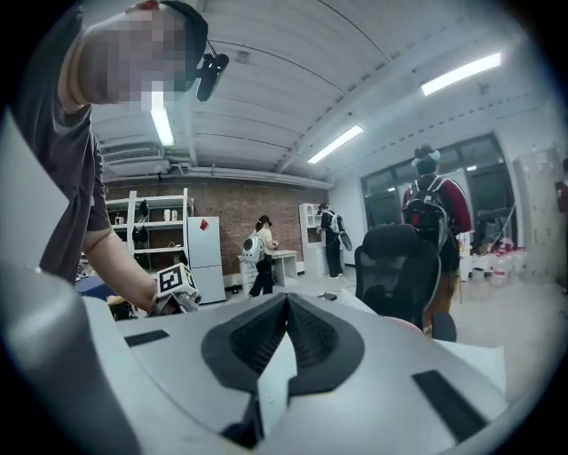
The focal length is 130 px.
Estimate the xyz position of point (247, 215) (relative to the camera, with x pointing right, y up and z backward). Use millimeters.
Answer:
(-948, 293, -3017)

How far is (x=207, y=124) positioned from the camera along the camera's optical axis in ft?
5.27

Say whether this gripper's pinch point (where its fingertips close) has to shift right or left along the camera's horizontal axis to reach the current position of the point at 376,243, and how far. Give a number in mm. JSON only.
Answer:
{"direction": "right", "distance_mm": 566}

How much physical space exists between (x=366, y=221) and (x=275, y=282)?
2802 millimetres

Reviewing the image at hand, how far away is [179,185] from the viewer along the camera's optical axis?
235.0 cm

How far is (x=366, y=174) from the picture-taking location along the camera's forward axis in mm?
3326

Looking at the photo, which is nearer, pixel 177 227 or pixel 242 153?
pixel 177 227

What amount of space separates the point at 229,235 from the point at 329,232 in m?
2.23

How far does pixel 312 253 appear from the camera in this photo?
10.555ft

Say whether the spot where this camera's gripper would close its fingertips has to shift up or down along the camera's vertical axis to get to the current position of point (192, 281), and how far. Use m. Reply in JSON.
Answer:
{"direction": "down", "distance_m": 0.074}

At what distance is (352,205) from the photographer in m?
3.57

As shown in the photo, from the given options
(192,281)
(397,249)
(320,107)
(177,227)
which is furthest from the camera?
(177,227)

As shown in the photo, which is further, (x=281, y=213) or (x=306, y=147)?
(x=281, y=213)

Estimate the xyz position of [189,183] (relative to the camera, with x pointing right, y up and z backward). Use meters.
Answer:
(-2.139, 0.968, -2.453)

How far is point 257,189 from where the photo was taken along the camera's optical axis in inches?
125.39

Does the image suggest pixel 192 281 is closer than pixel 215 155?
Yes

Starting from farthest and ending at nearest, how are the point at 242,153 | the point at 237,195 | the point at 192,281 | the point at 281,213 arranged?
the point at 281,213
the point at 237,195
the point at 242,153
the point at 192,281

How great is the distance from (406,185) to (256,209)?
142.68 inches

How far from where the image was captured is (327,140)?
2367mm

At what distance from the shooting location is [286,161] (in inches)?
110.13

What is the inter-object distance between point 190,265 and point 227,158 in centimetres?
229.2

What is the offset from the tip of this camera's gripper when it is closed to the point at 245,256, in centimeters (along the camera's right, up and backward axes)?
(-67.4, -39.5, -195.0)

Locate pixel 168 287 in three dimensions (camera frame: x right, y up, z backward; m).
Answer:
(-0.237, -0.117, -0.201)

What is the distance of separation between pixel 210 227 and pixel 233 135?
1657mm

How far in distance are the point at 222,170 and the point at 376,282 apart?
9.714 ft

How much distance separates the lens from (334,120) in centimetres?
157.7

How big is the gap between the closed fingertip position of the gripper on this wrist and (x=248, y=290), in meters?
2.63
